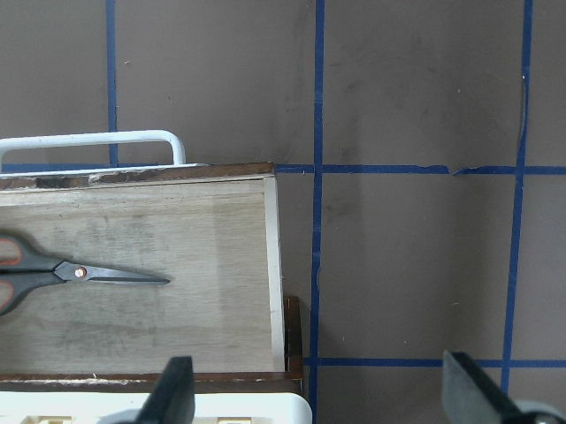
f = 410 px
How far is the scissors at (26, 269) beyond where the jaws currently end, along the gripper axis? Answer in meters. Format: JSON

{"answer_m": 0.206}

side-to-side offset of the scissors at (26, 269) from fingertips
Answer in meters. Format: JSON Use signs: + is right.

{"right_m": -0.246}

